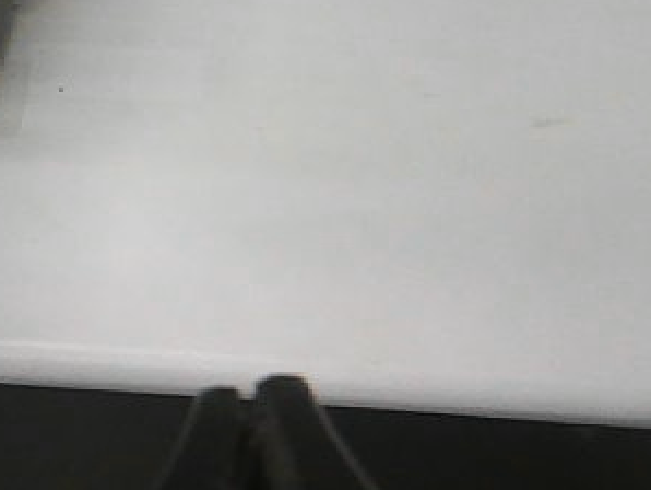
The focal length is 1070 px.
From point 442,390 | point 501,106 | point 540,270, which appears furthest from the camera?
point 501,106

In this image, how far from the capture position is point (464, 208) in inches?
17.27

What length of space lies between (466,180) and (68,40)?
18.4 cm

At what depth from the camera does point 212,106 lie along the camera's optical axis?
45.5 centimetres

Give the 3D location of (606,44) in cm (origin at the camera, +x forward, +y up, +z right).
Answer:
(49.0, 9.0, 12.5)

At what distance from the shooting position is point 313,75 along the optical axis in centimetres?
46.8

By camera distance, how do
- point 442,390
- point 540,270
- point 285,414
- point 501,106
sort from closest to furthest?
point 285,414
point 442,390
point 540,270
point 501,106

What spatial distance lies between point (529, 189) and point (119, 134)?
17.1cm

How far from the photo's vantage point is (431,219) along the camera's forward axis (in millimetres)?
434

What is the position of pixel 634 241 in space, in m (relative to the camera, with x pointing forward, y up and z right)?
(0.438, 0.002, 0.121)

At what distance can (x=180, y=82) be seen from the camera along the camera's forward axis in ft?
1.508

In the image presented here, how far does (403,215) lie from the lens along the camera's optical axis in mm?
434

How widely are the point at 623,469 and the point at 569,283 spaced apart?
693mm

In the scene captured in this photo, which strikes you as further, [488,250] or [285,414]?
[488,250]

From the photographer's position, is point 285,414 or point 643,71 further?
point 643,71

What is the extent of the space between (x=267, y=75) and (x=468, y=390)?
0.162 metres

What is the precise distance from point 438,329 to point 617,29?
179 millimetres

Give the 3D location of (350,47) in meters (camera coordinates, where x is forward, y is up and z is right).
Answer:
(0.478, 0.088, 0.011)

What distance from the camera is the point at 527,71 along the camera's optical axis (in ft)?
1.571

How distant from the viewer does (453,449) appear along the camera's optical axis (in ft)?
3.275

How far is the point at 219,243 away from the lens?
421 millimetres

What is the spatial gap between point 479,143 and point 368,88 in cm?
5.3
